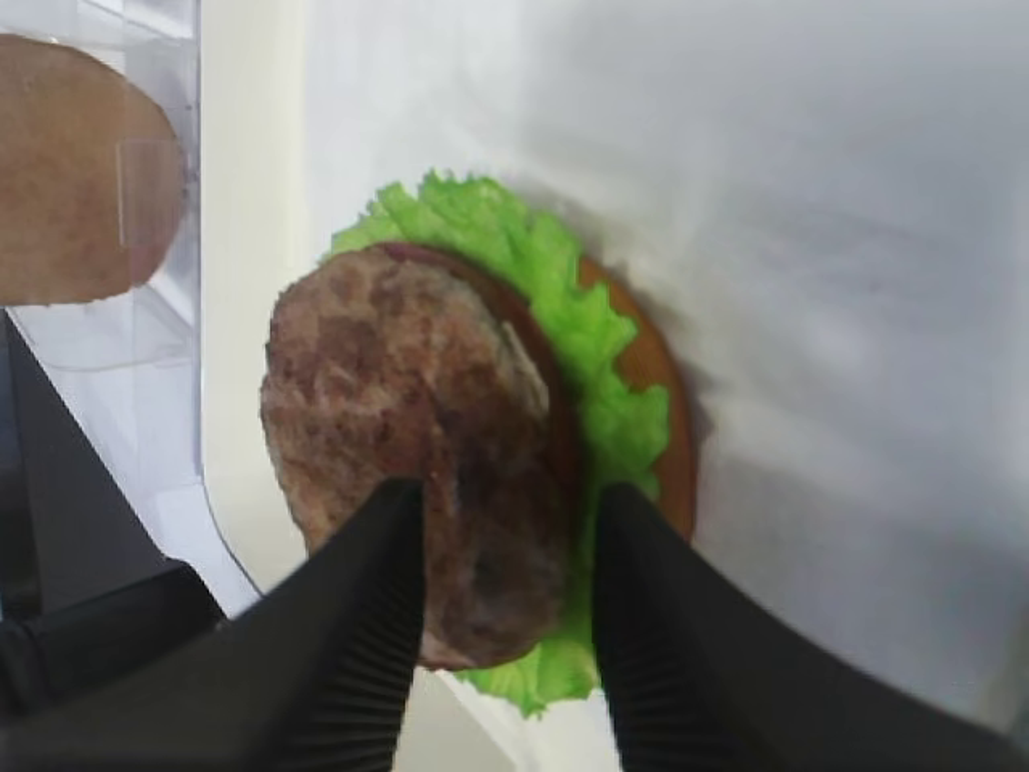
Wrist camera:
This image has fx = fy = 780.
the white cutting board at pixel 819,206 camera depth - 12.1 cm
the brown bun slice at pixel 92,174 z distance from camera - 28.1 cm
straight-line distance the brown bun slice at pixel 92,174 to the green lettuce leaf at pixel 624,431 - 23.7 cm
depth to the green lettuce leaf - 13.5 cm
